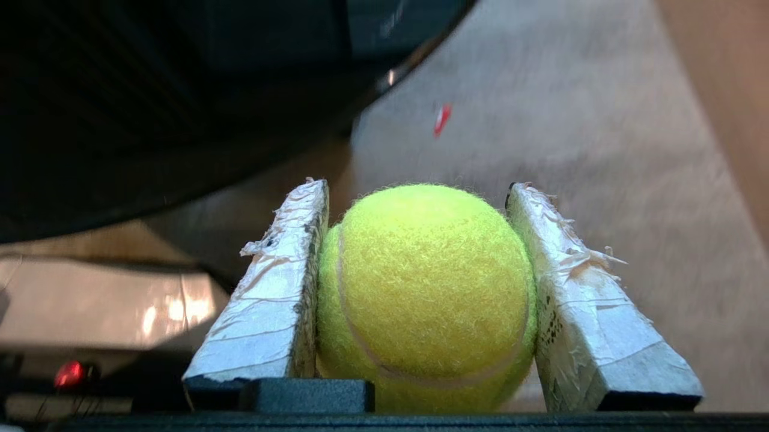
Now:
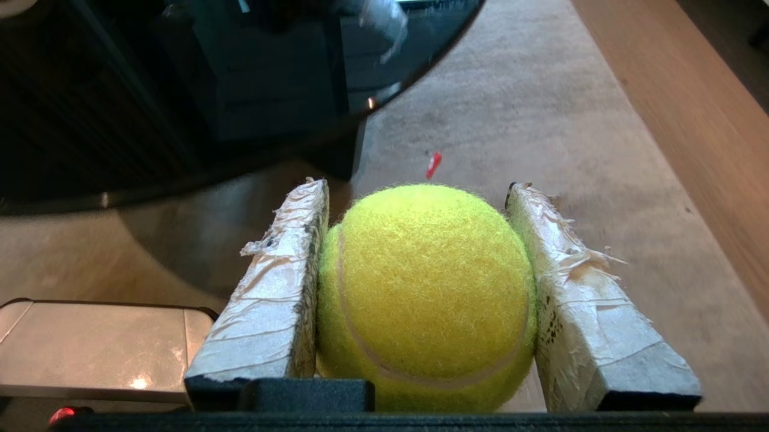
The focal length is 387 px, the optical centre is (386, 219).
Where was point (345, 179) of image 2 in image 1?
[345, 138]
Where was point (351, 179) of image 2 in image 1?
[352, 138]
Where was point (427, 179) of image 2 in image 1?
[435, 137]
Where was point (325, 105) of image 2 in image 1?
[312, 93]
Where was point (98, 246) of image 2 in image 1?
hidden
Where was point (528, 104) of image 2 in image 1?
[552, 46]
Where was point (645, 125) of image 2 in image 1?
[683, 71]
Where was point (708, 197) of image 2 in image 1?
[743, 157]
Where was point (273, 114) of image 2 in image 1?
[248, 106]
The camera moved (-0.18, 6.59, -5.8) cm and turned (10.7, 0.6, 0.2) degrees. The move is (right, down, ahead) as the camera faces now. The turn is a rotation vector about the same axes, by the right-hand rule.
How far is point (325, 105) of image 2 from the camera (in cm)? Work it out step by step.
Match in image 1: (312, 93)
Lens distortion: small
Without the rotation = (312, 93) rotated by (-10.7, -0.6, -0.2) degrees = (311, 169)
Parallax in y = 169 - 105 = 64 px
Pixels from centre = 169 - 219 = -50 px
Depth = (focal length * move down - pixels from centre * move ahead) / parallax = (387 * 6.59 - (-50) * (-5.8)) / 64 = (2550.33 - 290) / 64 = 2260.33 / 64 = 35.3 cm
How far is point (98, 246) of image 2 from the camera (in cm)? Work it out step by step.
Match in image 1: hidden, so can't triangulate
Depth ≈ 74.9 cm
